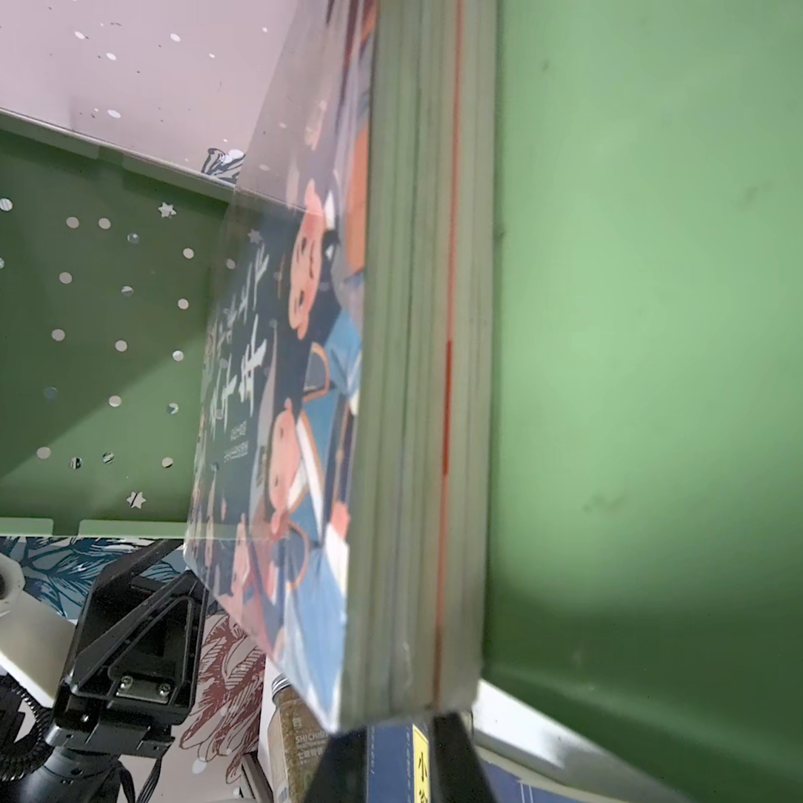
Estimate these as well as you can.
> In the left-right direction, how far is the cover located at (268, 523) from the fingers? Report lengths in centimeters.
2.8 centimeters to the left
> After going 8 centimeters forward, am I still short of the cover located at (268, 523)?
no
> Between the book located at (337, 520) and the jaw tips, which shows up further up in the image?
the book located at (337, 520)
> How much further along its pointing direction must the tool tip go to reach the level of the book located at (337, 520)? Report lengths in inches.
0.2 inches
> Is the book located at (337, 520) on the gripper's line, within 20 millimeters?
no
